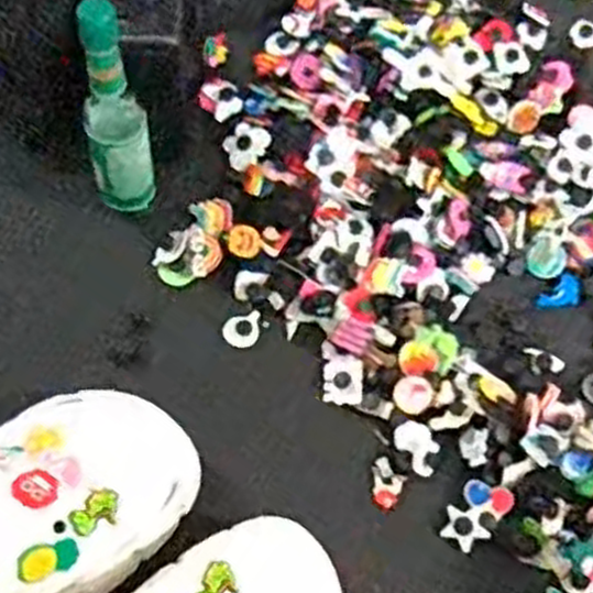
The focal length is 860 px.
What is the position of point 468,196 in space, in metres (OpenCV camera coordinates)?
(0.120, -0.070, 0.628)

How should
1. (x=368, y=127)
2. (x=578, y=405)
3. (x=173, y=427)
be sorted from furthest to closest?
(x=368, y=127) → (x=578, y=405) → (x=173, y=427)

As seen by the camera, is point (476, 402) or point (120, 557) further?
point (476, 402)

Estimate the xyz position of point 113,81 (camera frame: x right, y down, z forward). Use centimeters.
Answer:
(-10.7, -12.5, 50.3)

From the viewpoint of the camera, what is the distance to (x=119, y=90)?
1.678 feet

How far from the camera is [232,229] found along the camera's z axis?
610 mm

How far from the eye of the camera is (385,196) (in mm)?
621

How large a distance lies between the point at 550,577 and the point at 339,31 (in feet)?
1.367

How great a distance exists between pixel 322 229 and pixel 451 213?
9.1cm

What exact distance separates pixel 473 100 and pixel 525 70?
5.0 cm

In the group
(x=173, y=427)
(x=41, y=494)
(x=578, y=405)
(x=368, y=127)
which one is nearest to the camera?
(x=41, y=494)

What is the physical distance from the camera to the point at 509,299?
0.614m

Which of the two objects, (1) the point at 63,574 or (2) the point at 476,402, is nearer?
(1) the point at 63,574

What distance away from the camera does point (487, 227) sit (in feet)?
2.041

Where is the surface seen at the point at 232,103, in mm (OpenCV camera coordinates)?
(-49, -144, 652)

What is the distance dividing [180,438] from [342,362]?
12.4cm

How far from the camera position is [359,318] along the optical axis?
59.0cm

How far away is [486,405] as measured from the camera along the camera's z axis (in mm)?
567

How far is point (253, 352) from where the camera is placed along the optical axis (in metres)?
0.587

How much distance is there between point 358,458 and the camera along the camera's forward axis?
0.555 meters

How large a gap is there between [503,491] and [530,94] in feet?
1.004

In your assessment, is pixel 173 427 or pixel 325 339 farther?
pixel 325 339
